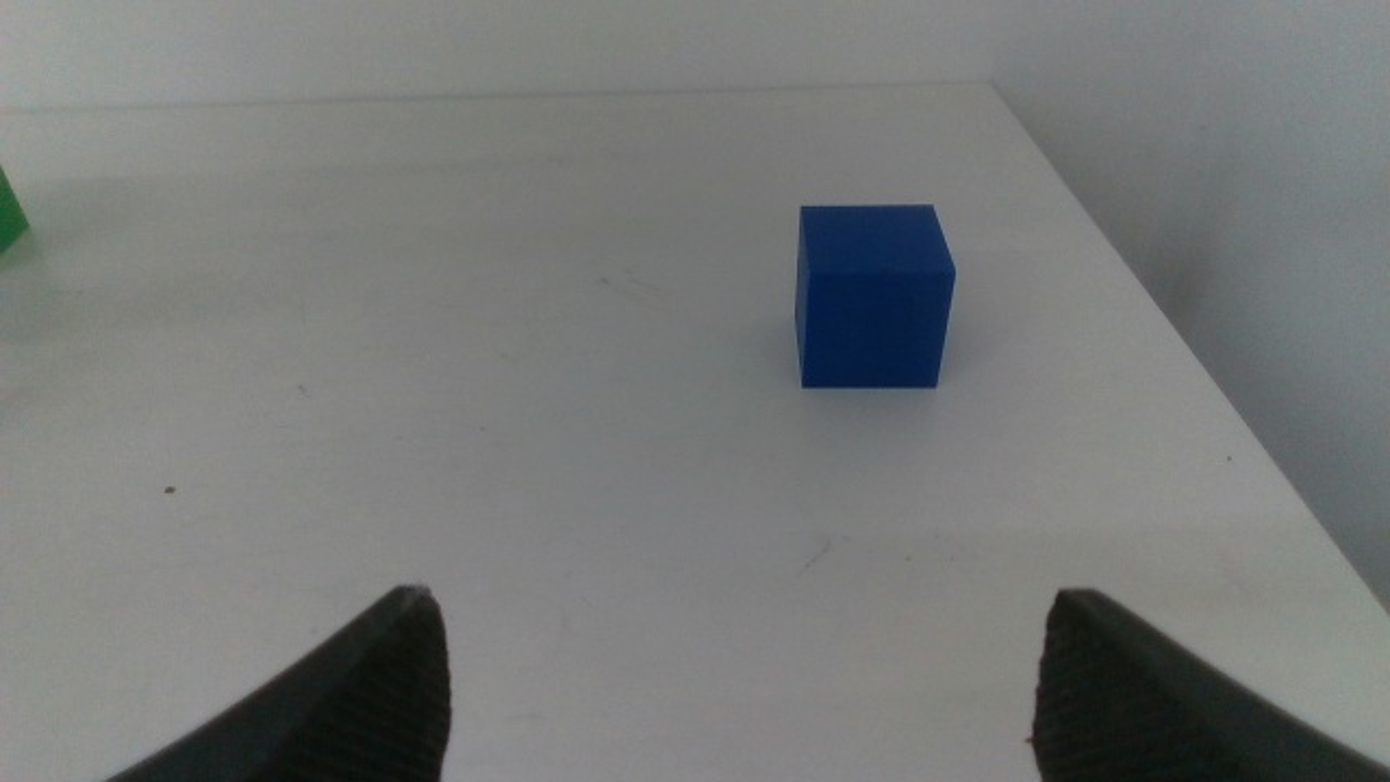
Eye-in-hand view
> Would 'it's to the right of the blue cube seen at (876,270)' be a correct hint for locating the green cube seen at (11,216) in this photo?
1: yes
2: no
2
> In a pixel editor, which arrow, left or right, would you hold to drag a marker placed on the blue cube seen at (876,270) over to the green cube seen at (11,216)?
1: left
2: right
1
